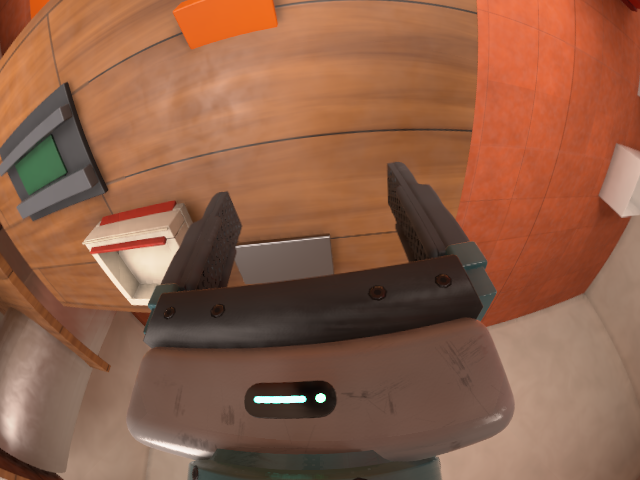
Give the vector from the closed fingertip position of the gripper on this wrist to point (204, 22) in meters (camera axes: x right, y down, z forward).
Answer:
(-0.098, -0.170, 0.005)

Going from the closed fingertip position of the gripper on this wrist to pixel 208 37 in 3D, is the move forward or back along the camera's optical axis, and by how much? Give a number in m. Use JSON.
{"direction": "forward", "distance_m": 0.022}

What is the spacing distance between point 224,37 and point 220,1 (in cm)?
4.0

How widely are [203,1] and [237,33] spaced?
4.8cm

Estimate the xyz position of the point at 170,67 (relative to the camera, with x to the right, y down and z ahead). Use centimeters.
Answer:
(-15.3, -17.6, 18.9)

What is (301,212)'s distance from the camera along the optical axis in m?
0.313

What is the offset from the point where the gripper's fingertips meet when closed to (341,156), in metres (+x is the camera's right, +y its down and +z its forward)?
(0.030, -0.064, 0.116)

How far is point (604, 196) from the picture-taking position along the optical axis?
3.599 ft

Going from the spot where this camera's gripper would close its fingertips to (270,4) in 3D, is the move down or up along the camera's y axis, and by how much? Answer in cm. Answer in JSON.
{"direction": "up", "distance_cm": 17.7}

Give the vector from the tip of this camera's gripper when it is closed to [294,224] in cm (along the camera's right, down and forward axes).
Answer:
(-2.6, 0.7, 17.3)

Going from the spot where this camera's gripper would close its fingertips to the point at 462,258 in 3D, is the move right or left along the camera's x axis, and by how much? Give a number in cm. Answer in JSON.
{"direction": "right", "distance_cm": 5.3}

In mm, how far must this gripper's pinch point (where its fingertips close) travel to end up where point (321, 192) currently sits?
148

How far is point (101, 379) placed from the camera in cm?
130.6

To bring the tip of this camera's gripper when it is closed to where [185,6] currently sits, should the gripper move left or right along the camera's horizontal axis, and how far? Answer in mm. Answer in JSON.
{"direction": "left", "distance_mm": 111}

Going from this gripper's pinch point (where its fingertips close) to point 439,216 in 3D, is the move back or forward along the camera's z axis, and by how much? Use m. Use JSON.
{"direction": "back", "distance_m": 0.057}

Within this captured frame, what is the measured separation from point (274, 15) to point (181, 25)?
0.287 ft

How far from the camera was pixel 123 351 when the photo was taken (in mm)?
1662

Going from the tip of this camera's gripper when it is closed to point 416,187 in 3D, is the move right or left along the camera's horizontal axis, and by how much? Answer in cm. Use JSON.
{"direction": "right", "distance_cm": 5.2}

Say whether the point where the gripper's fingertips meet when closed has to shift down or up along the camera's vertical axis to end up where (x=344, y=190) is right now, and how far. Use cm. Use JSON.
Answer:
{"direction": "up", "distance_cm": 3.1}

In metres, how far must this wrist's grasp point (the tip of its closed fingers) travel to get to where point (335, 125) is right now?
0.132
